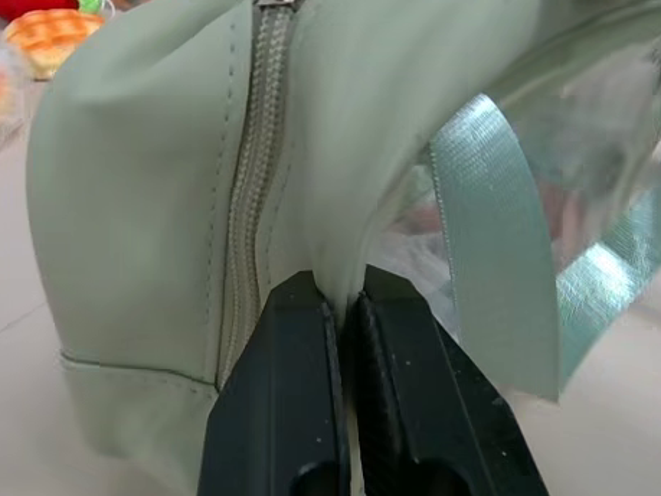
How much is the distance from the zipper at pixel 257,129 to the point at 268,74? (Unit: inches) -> Approx. 0.4 in.
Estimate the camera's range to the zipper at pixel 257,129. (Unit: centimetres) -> Approx. 10.4 cm.
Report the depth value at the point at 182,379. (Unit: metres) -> Approx. 0.132 m.
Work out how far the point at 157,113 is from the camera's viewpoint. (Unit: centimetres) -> Approx. 10.7 cm.
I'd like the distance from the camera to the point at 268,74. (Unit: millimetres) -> Approx. 101 mm.
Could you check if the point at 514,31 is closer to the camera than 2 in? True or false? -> False.
